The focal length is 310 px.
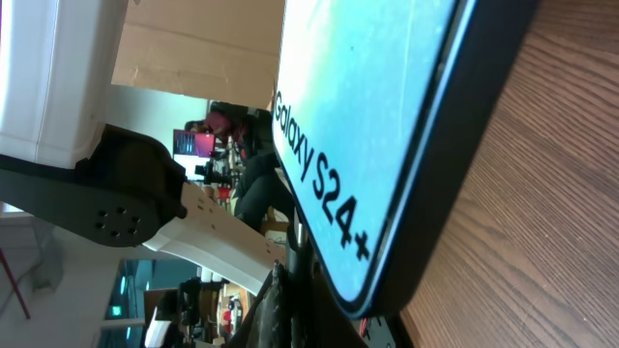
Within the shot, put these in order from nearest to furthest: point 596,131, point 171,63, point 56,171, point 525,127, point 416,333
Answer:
point 56,171 < point 596,131 < point 525,127 < point 416,333 < point 171,63

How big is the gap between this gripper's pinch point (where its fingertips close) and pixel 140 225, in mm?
208

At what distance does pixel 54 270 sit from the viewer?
392.6 cm

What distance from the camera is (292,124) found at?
8.8cm

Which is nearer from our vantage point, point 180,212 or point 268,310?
point 268,310

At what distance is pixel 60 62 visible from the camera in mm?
188

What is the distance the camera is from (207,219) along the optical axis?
0.310 m

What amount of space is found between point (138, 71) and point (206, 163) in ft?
10.087

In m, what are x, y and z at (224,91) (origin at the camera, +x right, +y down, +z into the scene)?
(-0.214, -0.213, 0.820)

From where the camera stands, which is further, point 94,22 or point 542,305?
point 542,305

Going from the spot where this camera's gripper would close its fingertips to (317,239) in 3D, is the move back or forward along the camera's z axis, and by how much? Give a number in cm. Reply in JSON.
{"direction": "back", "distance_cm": 2.8}

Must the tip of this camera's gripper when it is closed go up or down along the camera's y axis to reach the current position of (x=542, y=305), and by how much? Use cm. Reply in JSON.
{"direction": "down", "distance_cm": 7.7}

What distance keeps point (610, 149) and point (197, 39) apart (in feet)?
2.543

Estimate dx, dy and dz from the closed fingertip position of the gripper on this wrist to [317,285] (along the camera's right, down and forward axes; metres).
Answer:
(0.003, -0.006, -0.015)

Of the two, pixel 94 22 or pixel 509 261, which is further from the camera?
pixel 509 261

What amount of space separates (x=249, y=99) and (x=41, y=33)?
66.8 cm

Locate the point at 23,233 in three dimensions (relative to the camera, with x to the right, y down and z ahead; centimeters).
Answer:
(-333.5, 71.5, 366.2)

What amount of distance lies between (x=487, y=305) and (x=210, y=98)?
0.752 m

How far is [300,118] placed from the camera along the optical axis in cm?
8.2

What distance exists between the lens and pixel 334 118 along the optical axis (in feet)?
0.203

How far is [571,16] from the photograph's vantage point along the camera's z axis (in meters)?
0.262

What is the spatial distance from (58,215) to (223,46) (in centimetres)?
63.1

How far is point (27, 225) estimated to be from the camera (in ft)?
12.022

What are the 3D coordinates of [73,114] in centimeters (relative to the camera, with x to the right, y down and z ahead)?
(-15.5, -3.9, 20.6)

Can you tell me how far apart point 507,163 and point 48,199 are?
389mm

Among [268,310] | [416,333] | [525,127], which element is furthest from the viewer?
[416,333]

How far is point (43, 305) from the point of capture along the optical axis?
3711 mm
